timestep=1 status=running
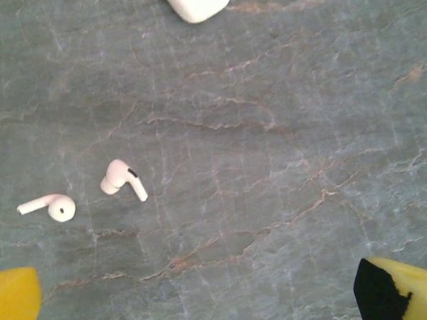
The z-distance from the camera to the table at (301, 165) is 250 mm.
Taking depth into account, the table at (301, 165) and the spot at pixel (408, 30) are 182 mm apart.
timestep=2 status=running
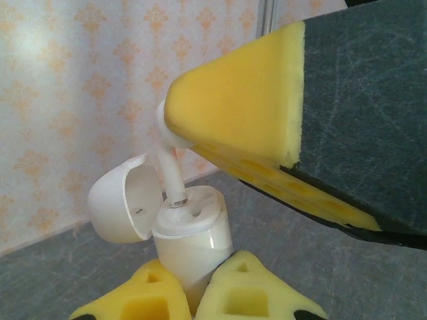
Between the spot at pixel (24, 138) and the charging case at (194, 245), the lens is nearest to the charging case at (194, 245).
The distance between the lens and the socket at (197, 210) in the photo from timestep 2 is 87 mm.
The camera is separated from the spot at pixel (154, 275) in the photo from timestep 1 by 205 mm.
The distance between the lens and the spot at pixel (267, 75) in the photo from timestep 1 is 256 mm.
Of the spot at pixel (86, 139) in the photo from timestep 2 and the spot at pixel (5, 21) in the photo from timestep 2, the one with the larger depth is the spot at pixel (86, 139) in the photo from timestep 2.
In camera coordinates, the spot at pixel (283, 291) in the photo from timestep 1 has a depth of 228 mm.
